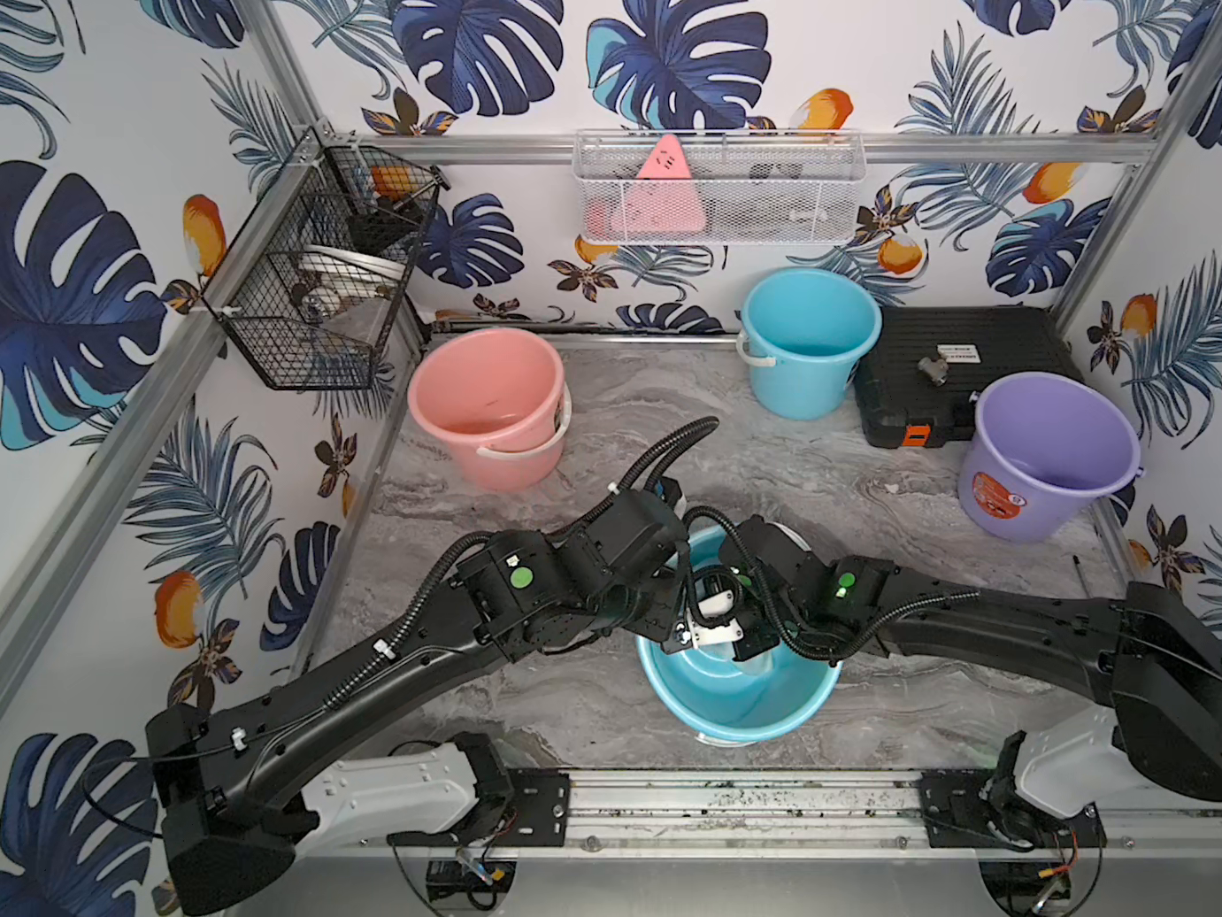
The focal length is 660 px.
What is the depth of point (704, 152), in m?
0.935
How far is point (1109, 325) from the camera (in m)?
1.092
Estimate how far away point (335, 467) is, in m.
1.029
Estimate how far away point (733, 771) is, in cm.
79.1
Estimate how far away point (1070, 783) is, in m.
0.580
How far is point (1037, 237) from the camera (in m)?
1.094
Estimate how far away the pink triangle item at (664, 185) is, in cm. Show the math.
Edge pixels: (664, 135), (664, 235)
Real size ≈ 13.3 cm
Apparent size = 235 − 135 = 100 px
Distance from the camera = focal length × real size / apparent size = 660 × 13.3 / 100 = 87.8 cm
